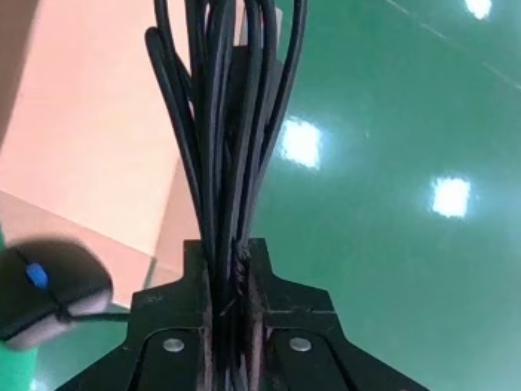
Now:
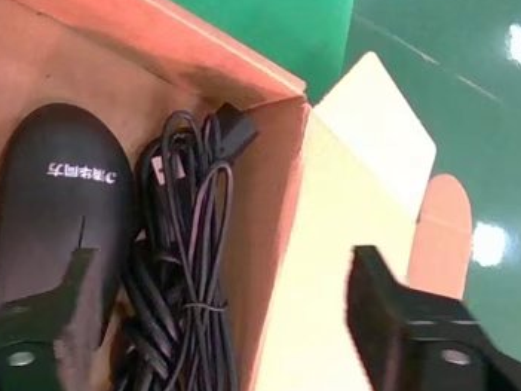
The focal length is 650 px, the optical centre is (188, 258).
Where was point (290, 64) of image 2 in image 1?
out of view
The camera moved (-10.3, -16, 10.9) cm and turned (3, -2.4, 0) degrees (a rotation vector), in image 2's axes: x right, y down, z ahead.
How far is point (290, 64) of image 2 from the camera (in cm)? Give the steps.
In image 1: out of view, so can't triangulate
Depth by eye ~ 36.4 cm
